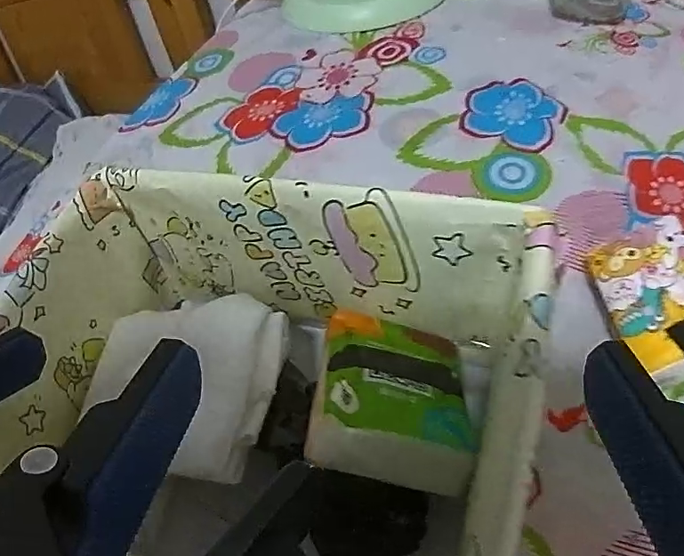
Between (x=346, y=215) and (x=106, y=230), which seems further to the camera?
(x=106, y=230)

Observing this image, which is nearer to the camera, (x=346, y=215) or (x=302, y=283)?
(x=346, y=215)

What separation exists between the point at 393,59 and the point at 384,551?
374 mm

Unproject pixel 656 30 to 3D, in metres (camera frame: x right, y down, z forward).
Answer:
(0.278, -0.213, 0.390)

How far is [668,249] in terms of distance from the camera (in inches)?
8.84

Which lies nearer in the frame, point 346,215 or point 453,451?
point 453,451

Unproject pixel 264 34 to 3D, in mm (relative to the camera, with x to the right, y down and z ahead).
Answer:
(-80, -237, 498)

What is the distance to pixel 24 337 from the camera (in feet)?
0.507

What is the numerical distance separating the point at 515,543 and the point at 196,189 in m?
0.169

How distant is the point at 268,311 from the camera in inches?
8.35

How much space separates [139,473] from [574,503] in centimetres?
17.8

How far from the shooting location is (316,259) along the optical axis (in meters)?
0.217

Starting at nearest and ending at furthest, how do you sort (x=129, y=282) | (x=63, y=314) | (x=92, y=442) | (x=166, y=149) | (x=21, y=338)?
(x=92, y=442) < (x=21, y=338) < (x=63, y=314) < (x=129, y=282) < (x=166, y=149)

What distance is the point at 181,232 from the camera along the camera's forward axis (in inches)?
9.34

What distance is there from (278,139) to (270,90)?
71 millimetres

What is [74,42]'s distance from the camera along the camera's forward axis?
2.708 ft

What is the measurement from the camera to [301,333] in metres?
0.251

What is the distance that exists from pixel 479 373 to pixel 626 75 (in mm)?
284

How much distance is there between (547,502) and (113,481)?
17.9cm

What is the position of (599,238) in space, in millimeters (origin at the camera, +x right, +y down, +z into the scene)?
(140, -18, 274)

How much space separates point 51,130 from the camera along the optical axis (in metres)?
0.825

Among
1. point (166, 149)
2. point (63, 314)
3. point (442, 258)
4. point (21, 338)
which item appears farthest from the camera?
point (166, 149)

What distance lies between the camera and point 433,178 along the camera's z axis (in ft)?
1.077
